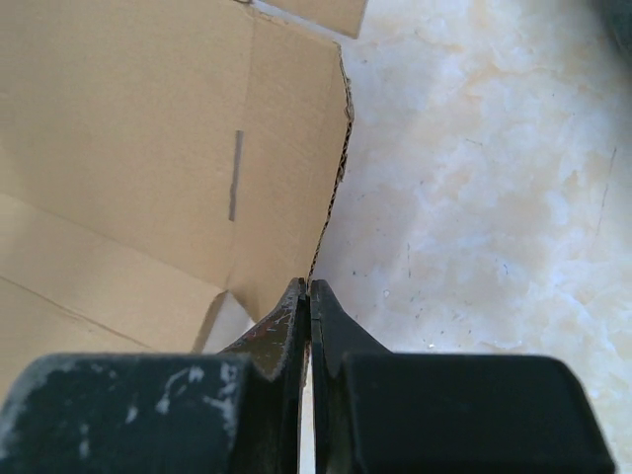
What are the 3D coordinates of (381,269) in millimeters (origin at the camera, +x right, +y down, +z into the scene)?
(46, 20, 272)

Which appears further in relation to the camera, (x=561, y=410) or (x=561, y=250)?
(x=561, y=250)

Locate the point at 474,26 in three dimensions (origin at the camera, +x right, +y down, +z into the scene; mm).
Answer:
(123, -166, 298)

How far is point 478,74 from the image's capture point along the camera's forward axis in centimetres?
29.0

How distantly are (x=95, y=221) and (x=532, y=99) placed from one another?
34.6cm

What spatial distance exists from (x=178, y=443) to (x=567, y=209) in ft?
1.00

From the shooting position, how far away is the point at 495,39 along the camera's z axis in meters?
0.29

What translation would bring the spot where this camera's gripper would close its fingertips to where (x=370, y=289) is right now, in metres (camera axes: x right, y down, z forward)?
(0.042, 0.014, 0.121)

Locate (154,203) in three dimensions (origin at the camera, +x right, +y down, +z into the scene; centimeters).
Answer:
(-11.5, -2.6, 27.4)

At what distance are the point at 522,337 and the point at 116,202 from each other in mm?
302

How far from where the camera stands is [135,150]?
253mm

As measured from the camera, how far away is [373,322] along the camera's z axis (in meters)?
0.27

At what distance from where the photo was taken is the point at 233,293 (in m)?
0.29

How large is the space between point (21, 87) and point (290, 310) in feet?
0.87

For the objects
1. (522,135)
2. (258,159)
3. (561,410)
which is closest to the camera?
(561,410)

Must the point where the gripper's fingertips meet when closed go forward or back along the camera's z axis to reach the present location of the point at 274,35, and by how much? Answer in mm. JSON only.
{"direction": "forward", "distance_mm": 35}

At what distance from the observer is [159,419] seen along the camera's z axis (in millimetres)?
30

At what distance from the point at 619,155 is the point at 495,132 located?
0.282 ft

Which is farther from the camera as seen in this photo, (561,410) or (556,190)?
(556,190)

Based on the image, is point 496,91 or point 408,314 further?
point 496,91

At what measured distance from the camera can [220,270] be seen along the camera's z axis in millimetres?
289

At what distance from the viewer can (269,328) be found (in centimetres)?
9.5

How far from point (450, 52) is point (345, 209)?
0.487 ft

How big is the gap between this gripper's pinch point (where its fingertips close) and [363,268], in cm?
13.0

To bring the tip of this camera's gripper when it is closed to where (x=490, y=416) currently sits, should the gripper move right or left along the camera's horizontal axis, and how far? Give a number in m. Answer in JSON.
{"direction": "right", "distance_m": 0.018}

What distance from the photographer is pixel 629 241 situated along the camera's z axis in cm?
25.9

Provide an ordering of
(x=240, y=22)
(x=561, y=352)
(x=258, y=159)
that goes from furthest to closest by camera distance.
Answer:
(x=561, y=352) > (x=258, y=159) > (x=240, y=22)
